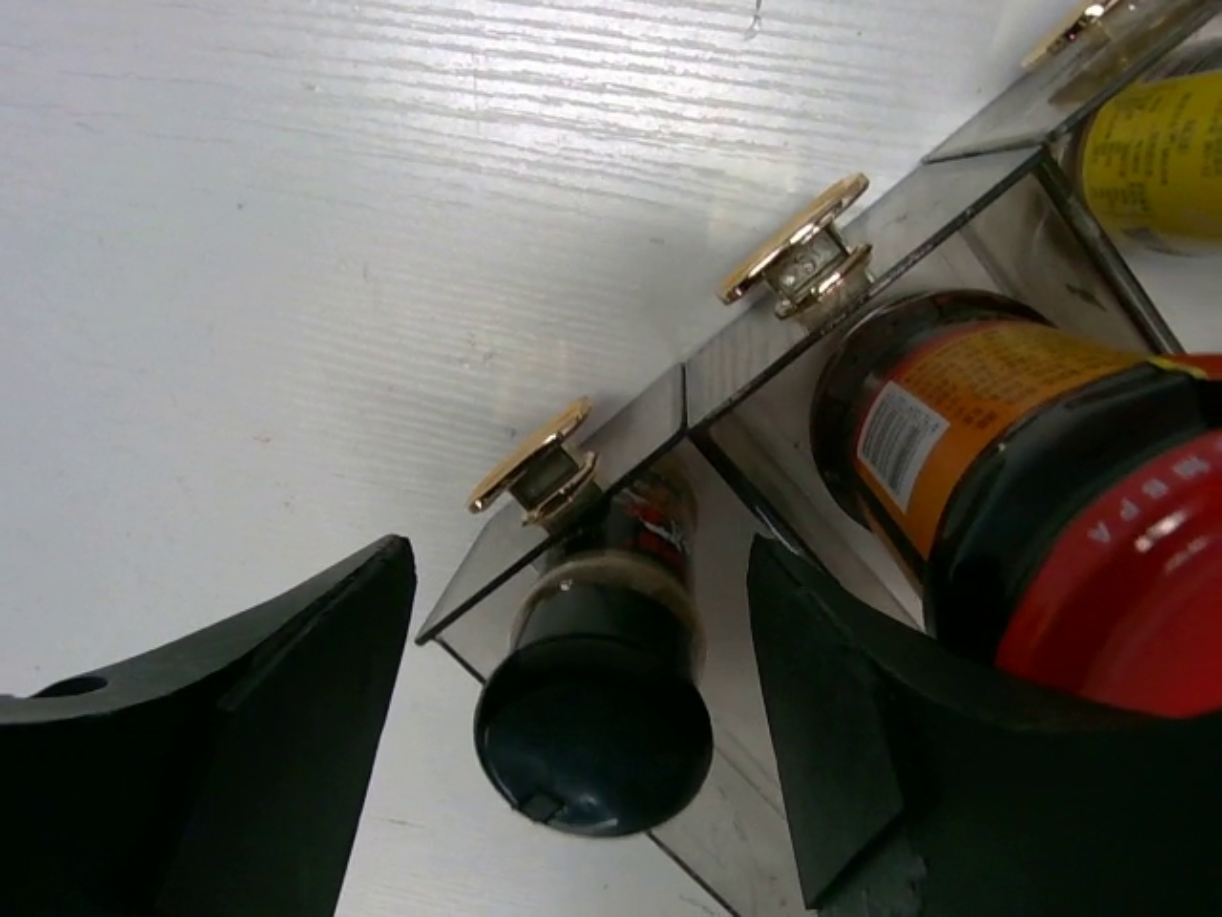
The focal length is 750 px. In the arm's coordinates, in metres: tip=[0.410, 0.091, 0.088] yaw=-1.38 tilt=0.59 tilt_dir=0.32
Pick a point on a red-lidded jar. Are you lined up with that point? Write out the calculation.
Red-lidded jar: at (974, 428)
Where the gripper would land: (579, 553)
Error right in the picture: about 0.064 m
Error up in the picture: about 0.032 m
Picture right, in the arm's axes = (cos(yaw), sin(yaw)) = (cos(-1.38), sin(-1.38)) = (0.190, -0.982)
Picture up, in the arm's axes = (-sin(yaw), cos(yaw)) = (0.982, 0.190)
Move = error right * picture right + error up * picture up = 0.064 * (0.190, -0.982) + 0.032 * (0.982, 0.190) = (0.044, -0.057) m
Target = tip + move = (0.410, 0.091) + (0.044, -0.057) = (0.454, 0.034) m
Length of the move = sqrt(0.044^2 + (-0.057)^2) = 0.072 m
Lined up (within 0.02 m)? 0.072 >= 0.02, so no
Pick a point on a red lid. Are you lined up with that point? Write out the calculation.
Red lid: at (1117, 619)
Where the gripper would land: (579, 553)
Error right in the picture: about 0.067 m
Error up in the picture: about 0.021 m (measured parallel to the ground, though from here the point appears below the landing spot)
Picture right, in the arm's axes = (cos(yaw), sin(yaw)) = (cos(-1.38), sin(-1.38)) = (0.190, -0.982)
Picture up, in the arm's axes = (-sin(yaw), cos(yaw)) = (0.982, 0.190)
Move = error right * picture right + error up * picture up = 0.067 * (0.190, -0.982) + 0.021 * (0.982, 0.190) = (0.033, -0.062) m
Target = tip + move = (0.410, 0.091) + (0.033, -0.062) = (0.443, 0.029) m
Length of the move = sqrt(0.033^2 + (-0.062)^2) = 0.070 m
Lined up (within 0.02 m)? 0.070 >= 0.02, so no
